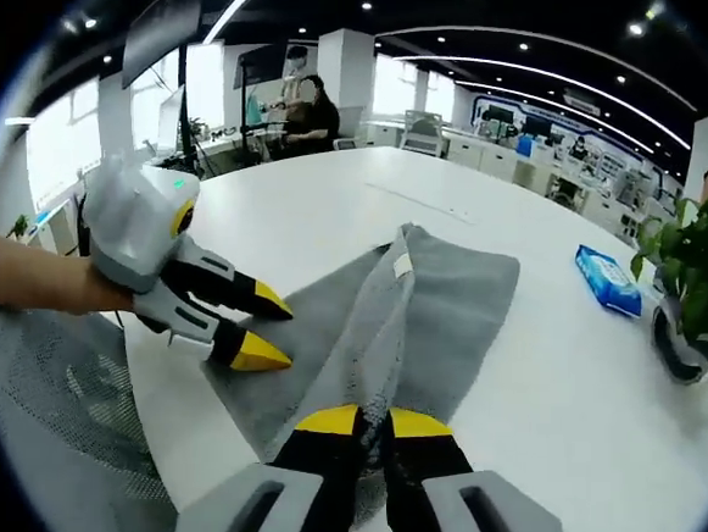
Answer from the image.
Report the depth value at the point at (507, 161).
approx. 206.8 cm
Give me the range from the camera to the point at (530, 316).
approx. 25.1 cm
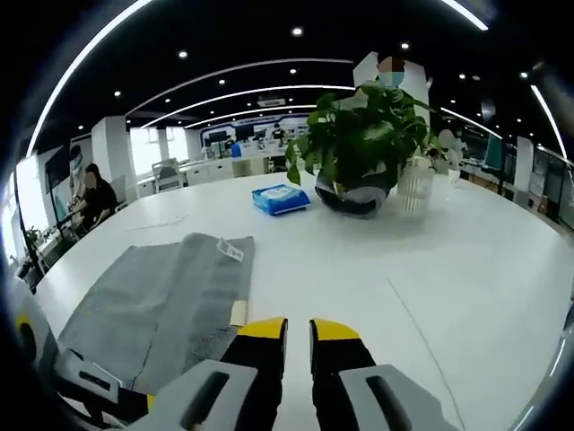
Report the depth value at the point at (193, 136).
approx. 521.9 cm
Give me the range from the camera to the point at (382, 300).
approx. 19.0 cm
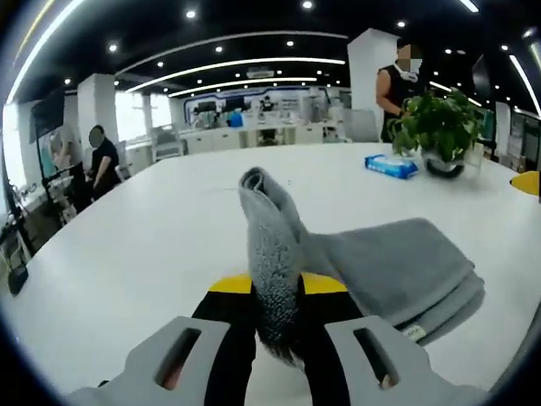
Report the depth value at the point at (138, 186).
approx. 63.2 cm
Give me the range from the camera to the point at (281, 173).
approx. 59.3 cm
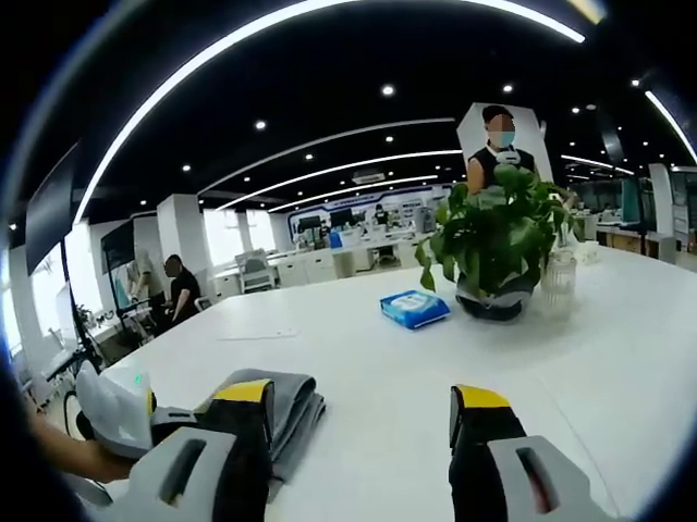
Report the depth value at the point at (281, 145).
approx. 326.2 cm
Give me the range from the camera to the point at (443, 398).
approx. 25.6 cm
